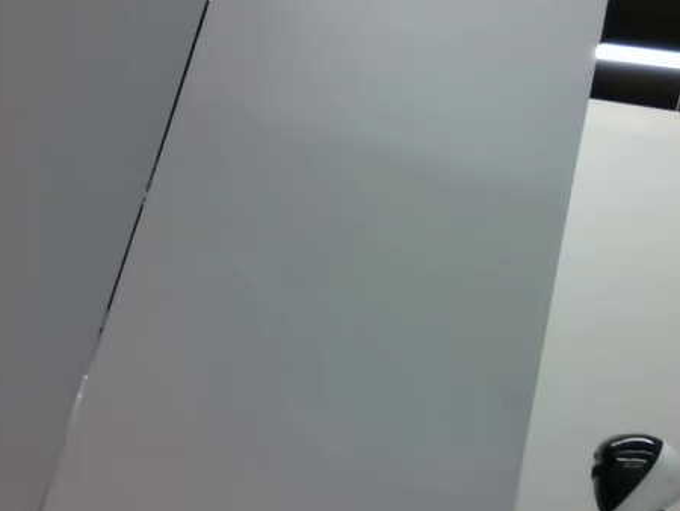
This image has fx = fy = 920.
I want to know how far point (309, 67) is from the camera. 94.6 centimetres.
I want to know how far point (590, 171) is from the camera. 295.5 centimetres.
I want to know how far point (425, 40) is from the camera. 94.8 centimetres.
I want to know how far point (491, 5) is from the camera. 95.5 centimetres.
